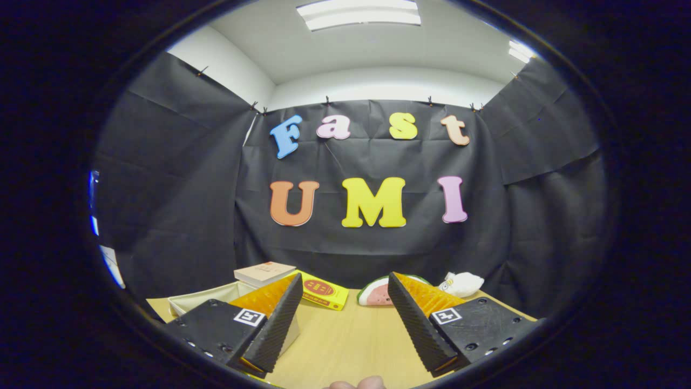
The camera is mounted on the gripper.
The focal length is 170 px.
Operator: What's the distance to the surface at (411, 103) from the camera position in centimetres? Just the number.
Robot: 105.7
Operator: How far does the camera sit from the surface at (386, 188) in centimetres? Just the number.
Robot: 95.6
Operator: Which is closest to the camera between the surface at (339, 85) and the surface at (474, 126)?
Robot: surface at (474, 126)
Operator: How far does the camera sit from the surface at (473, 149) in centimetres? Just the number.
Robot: 89.8
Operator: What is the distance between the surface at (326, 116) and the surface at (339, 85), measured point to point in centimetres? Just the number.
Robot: 54.0
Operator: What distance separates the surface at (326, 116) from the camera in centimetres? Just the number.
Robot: 113.4
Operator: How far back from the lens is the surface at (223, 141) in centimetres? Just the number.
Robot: 90.6
